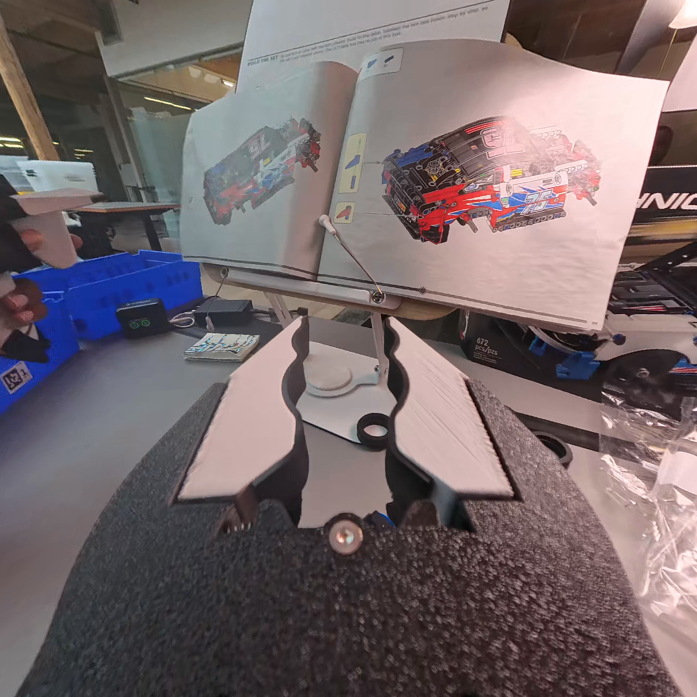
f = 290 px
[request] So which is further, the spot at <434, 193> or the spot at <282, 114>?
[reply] The spot at <282, 114>
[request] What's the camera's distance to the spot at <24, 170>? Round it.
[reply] Approx. 3.21 metres
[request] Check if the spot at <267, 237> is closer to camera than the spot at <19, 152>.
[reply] Yes
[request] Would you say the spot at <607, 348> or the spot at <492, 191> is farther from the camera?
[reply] The spot at <607, 348>
